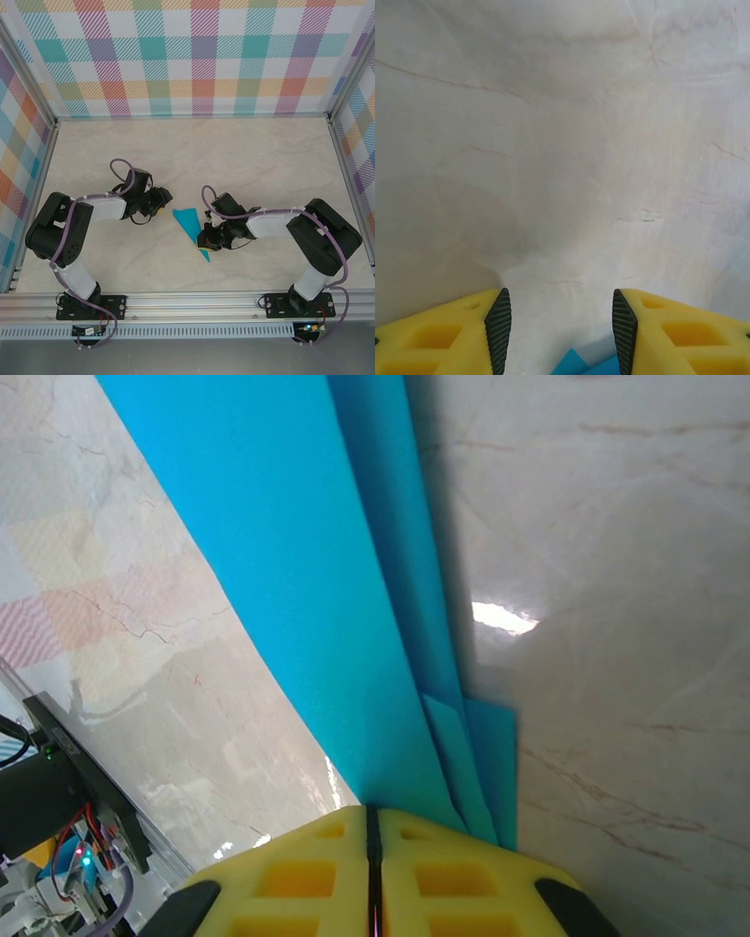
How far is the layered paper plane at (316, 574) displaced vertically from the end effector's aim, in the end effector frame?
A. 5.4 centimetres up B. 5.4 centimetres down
A.
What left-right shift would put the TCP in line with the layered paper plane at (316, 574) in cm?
0.9 centimetres left
